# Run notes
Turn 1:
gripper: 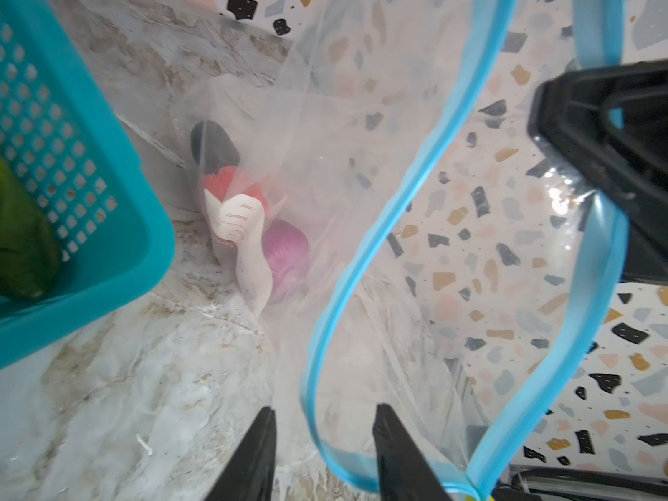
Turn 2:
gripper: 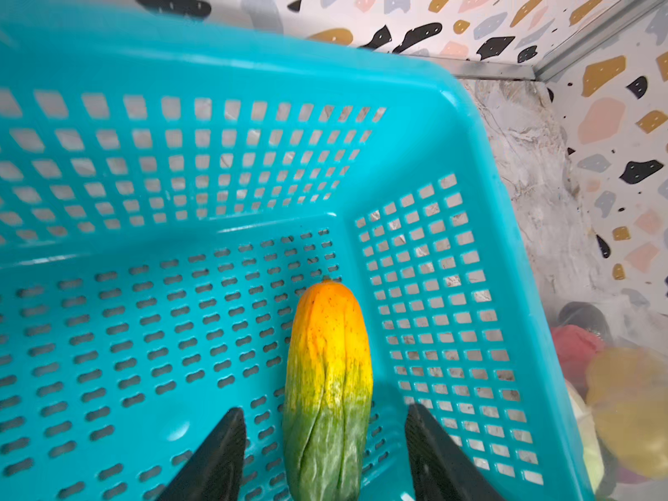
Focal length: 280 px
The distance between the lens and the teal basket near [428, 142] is 17.0 centimeters.
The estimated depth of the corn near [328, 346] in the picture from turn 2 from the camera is 14.8 centimeters.
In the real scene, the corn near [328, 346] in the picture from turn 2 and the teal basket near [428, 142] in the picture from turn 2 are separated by 12.4 centimeters, point to point.
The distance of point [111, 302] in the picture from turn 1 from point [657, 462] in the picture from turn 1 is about 87.5 centimeters.
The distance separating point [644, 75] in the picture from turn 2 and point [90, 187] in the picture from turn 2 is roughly 65.6 centimeters.
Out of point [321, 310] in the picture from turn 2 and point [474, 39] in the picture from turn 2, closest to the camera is point [321, 310] in the picture from turn 2.
